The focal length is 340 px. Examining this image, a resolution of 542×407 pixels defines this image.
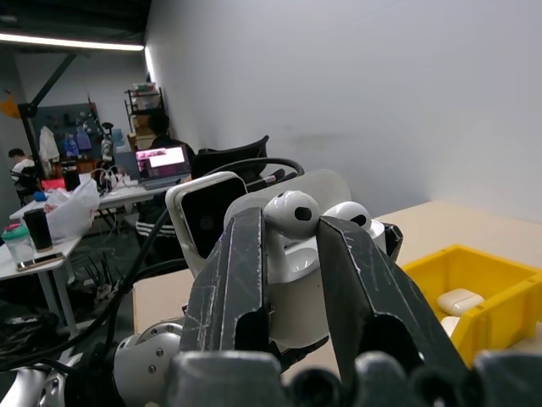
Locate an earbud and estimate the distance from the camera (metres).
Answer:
(291, 214), 0.095 metres

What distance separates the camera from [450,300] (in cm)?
42.5

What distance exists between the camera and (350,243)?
0.248ft

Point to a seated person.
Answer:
(19, 165)

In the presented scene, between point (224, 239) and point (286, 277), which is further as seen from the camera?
point (286, 277)

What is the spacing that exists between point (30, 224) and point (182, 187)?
145.2cm

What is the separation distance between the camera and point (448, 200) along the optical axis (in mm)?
838

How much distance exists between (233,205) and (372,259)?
0.085 m

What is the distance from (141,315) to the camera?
58.7cm

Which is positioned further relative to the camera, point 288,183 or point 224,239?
point 288,183

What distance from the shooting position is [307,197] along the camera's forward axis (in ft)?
0.324

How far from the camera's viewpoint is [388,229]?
0.145 meters

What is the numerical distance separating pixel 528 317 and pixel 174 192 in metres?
0.392

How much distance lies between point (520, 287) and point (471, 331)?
8.8 cm

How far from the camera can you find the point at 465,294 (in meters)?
0.432

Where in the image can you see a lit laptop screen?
[165,158]

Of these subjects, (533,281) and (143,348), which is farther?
(533,281)

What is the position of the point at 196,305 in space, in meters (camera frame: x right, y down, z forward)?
(-0.013, 0.019, 0.061)

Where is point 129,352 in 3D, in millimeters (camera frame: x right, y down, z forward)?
(-97, 106, 235)

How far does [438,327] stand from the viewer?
2.39 inches
